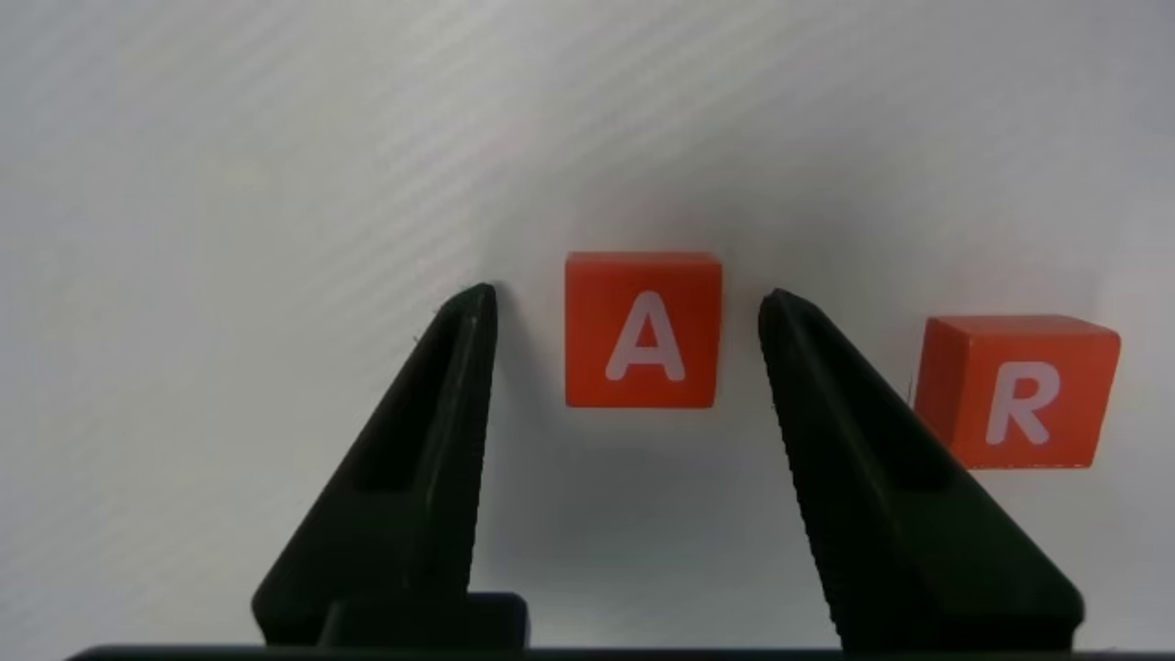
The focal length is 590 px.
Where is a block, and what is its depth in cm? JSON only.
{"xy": [643, 296], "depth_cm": 11.1}
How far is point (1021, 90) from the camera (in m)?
0.116
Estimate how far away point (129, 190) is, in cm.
12.3
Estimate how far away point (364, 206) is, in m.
0.123
